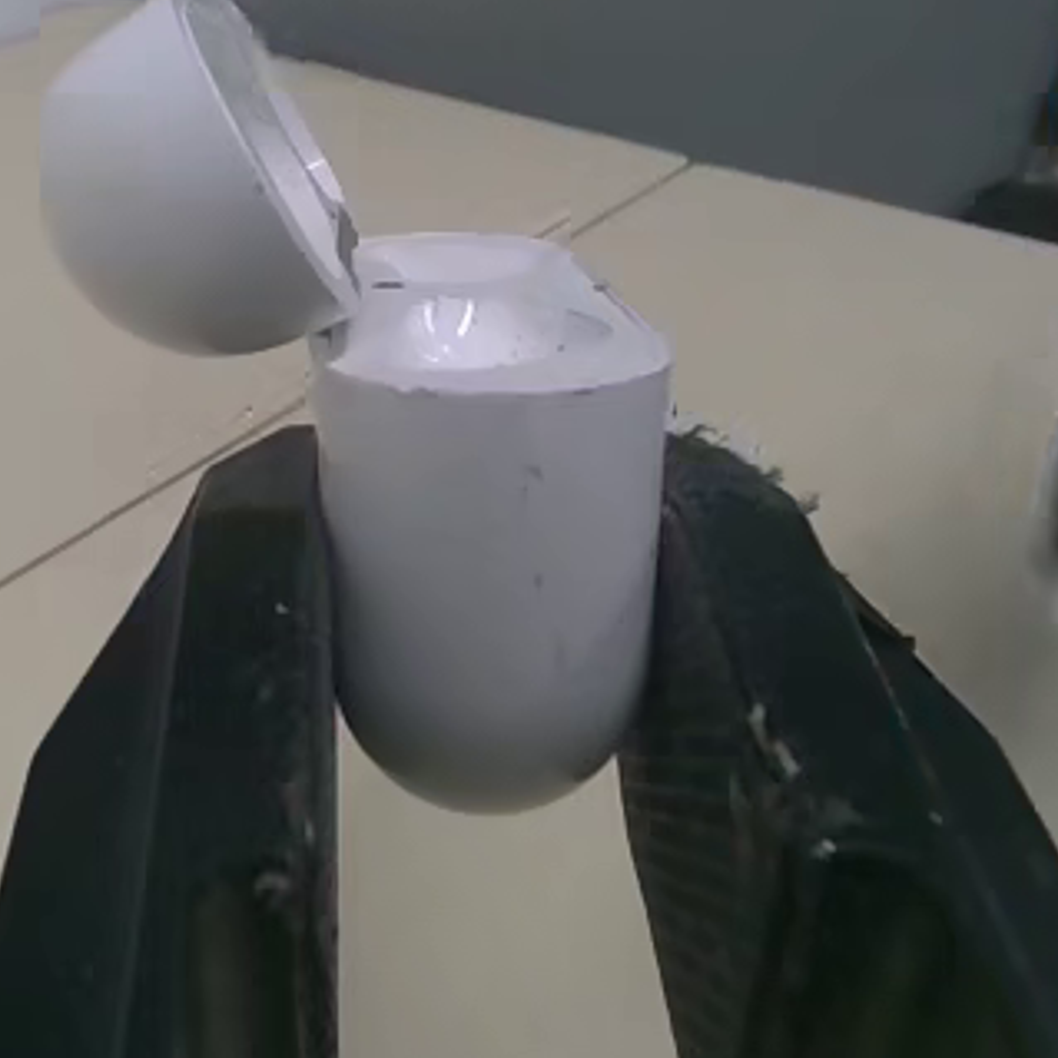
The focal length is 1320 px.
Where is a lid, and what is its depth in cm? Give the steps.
Pixel: (194, 200)
Edge pixels: (98, 39), (270, 346)
Span in pixels = √((270 − 98)² + (346 − 39)²) = 352 px
Physical span ≈ 2.0 cm
Distance = focal length × physical span ÷ span in pixels = 1320 × 2.0 ÷ 352 = 7.5 cm
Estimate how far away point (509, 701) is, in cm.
7.3
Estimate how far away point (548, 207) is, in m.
0.58
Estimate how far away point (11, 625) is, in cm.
27.6
